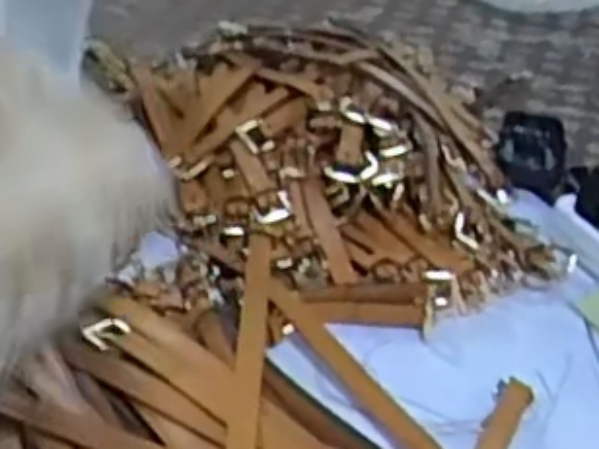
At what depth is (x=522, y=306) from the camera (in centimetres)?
73.4

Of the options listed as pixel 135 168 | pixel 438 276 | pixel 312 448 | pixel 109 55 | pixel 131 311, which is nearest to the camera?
pixel 135 168

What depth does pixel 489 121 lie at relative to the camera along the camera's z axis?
972mm

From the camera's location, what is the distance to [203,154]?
0.815m

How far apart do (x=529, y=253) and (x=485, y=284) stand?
0.047 m

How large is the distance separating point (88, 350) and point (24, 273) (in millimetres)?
360

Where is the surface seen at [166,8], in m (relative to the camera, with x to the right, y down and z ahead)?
(-0.136, -0.221, 1.176)

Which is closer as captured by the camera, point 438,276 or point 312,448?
point 312,448

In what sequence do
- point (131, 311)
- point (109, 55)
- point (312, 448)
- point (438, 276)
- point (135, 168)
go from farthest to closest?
point (109, 55)
point (438, 276)
point (131, 311)
point (312, 448)
point (135, 168)

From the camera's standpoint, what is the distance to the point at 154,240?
2.474ft

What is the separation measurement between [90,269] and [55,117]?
0.140ft

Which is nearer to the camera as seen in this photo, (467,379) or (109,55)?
(467,379)

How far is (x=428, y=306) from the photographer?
0.702 metres

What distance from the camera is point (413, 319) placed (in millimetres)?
694

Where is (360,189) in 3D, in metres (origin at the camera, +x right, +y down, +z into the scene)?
(0.042, -0.024, 0.774)

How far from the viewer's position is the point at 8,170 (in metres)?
0.275

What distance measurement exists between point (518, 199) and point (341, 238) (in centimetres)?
18.8

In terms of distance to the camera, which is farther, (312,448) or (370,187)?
(370,187)

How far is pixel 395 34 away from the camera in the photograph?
114.7cm

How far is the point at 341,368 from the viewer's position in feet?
2.128

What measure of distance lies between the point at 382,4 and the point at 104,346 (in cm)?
69.0

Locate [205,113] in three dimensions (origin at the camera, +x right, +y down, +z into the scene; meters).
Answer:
(-0.071, -0.084, 0.867)

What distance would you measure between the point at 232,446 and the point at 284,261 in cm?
18.5
